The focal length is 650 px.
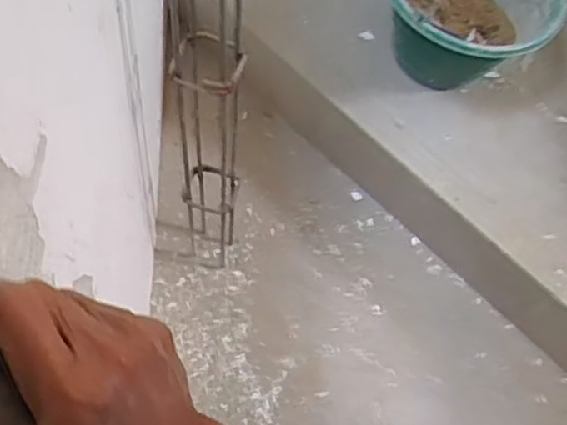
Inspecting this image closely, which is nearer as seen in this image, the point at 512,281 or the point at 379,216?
the point at 512,281

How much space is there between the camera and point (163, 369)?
28.3 cm

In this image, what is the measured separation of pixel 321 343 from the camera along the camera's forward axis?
1.136m

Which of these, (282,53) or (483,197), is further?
(282,53)

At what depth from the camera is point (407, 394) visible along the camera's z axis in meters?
1.114

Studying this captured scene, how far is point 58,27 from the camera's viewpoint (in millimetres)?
736

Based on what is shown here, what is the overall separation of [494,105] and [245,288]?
51.5 cm

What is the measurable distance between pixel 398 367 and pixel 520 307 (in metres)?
0.219

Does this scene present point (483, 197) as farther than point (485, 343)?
No

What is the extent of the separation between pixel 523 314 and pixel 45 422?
99.5 centimetres

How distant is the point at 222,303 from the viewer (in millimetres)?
1127

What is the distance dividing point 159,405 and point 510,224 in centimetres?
84.3

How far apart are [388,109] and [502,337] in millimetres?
433

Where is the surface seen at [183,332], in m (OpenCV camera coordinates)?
(-0.169, 0.202, 1.073)

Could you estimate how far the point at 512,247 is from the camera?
1.018 meters

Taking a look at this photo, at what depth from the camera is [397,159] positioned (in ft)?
3.525

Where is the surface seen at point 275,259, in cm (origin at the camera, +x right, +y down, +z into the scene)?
(-1.6, 8.4, 116.3)

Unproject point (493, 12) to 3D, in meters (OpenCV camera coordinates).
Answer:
(0.318, -0.308, 1.037)

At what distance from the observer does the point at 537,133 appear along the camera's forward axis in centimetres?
110.2

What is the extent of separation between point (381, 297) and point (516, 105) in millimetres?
390

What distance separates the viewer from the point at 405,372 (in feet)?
3.684
